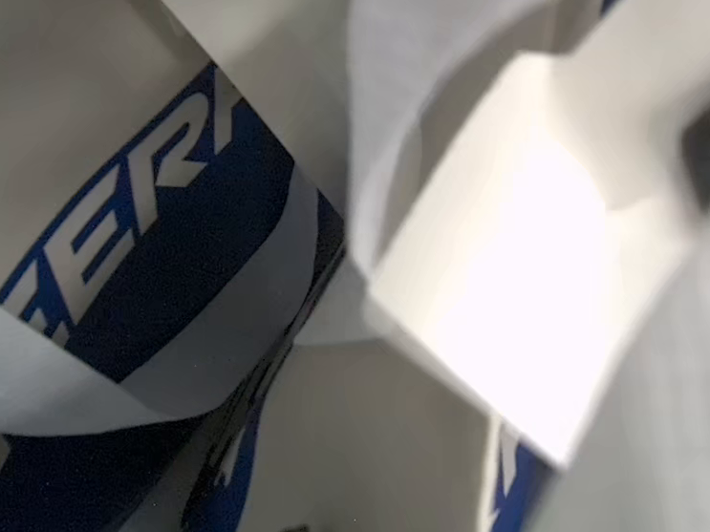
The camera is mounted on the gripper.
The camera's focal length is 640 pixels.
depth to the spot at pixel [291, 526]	10.1 centimeters
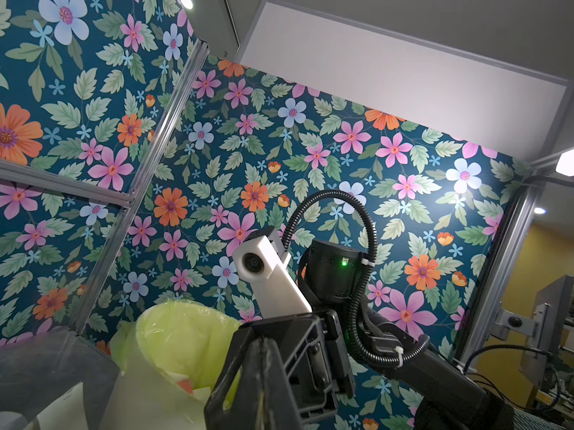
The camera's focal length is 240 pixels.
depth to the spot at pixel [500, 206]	69.6 centimeters
